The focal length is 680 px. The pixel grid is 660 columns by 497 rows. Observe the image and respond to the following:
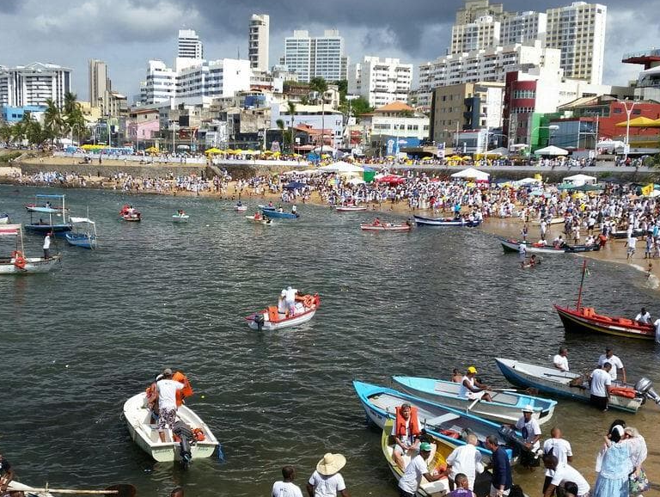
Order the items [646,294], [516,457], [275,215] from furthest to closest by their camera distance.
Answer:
1. [275,215]
2. [646,294]
3. [516,457]

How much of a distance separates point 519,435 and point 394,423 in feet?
8.94

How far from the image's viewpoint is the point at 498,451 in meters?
12.0

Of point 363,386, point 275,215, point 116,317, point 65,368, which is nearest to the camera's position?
point 363,386

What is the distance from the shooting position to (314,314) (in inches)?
1092

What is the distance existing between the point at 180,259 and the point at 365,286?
13.2 meters

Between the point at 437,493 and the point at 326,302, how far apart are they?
18858 mm

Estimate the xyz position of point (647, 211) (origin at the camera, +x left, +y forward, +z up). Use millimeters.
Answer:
(-24380, 51699, 2798)

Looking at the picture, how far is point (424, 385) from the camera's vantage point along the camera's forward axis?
18.1 m

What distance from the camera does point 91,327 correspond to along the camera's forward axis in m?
25.9

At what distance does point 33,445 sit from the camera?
51.7 feet

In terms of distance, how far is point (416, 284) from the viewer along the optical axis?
35.6 metres

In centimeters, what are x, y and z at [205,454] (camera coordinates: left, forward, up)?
(274, 1488, -454)

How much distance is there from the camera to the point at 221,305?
97.8 ft

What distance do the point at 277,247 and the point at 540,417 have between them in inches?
1286

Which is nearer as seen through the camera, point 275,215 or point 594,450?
point 594,450

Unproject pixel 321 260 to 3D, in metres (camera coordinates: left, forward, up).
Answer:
(0.51, 42.19, -0.73)

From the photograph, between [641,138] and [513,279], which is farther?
[641,138]

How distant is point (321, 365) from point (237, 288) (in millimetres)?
12525

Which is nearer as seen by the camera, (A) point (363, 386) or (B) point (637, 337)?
(A) point (363, 386)

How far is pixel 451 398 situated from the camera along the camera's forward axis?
17028 mm

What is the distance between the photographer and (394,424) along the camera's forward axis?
47.5ft

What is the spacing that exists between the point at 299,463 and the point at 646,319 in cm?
1603
